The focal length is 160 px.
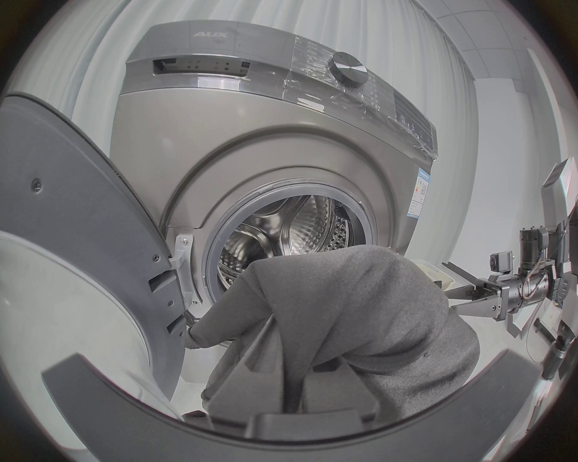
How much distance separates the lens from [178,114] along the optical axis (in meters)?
0.129

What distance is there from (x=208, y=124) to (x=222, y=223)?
12.3 cm

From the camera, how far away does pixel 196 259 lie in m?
0.205

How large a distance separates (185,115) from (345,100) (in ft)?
0.673

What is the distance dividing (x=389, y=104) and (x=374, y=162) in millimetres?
113

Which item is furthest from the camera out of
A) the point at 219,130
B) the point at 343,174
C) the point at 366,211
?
the point at 366,211

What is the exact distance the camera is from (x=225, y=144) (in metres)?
0.162

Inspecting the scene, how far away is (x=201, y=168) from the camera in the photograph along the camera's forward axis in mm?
166

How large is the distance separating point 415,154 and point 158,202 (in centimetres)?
44.4

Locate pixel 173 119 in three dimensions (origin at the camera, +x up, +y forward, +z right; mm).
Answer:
(127, 129, -132)

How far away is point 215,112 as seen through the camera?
14.2cm

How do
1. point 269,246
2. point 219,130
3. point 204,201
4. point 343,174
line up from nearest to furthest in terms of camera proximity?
1. point 219,130
2. point 204,201
3. point 343,174
4. point 269,246

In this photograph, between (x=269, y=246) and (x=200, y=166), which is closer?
(x=200, y=166)

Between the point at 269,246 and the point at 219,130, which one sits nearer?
the point at 219,130

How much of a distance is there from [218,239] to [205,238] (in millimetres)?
18

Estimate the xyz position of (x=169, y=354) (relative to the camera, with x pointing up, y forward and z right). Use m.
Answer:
(-0.175, 0.150, -0.168)

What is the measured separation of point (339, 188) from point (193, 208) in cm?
20.8

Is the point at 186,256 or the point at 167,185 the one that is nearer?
the point at 167,185

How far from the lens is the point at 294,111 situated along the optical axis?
16.5 centimetres

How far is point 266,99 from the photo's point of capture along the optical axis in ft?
0.493

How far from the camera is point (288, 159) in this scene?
19.7cm

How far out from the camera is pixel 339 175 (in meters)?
0.226

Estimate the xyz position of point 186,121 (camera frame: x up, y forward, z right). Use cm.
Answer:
(12.5, 13.6, -11.6)
